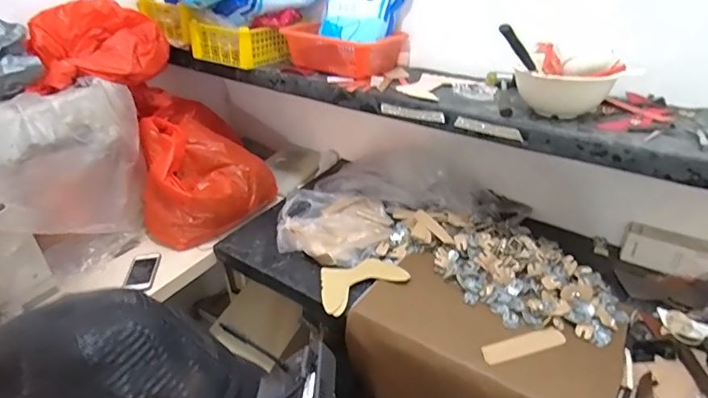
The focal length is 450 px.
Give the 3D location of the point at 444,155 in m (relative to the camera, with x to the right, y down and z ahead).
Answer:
(0.275, -0.131, 1.361)

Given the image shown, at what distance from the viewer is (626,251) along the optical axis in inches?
44.96

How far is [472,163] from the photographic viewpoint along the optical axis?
135.4 centimetres

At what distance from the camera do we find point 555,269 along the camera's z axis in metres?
1.016

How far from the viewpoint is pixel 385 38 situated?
1.151m

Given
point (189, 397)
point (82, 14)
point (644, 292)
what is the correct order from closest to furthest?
point (189, 397)
point (644, 292)
point (82, 14)

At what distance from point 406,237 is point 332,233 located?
0.197 meters

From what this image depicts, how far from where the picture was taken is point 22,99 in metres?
1.031

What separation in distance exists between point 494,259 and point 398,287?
0.793 ft

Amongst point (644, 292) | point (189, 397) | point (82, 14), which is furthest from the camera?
point (82, 14)

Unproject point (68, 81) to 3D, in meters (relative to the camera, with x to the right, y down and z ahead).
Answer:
(-0.698, -0.287, 1.095)

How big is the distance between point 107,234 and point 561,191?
124.7 centimetres

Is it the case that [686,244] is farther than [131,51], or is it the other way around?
[131,51]

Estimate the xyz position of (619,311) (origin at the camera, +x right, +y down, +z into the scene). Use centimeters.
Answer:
(57.0, 24.1, 96.2)

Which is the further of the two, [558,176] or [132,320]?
[558,176]

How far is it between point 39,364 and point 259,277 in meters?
0.851

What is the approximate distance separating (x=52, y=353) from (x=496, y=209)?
107.9 cm

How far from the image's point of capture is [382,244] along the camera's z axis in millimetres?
1170

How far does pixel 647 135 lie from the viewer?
2.777 ft

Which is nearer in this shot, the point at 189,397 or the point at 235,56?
the point at 189,397

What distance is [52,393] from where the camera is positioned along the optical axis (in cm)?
30.3

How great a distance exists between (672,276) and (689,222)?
0.151 m

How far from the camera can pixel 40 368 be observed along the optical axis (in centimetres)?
30.3
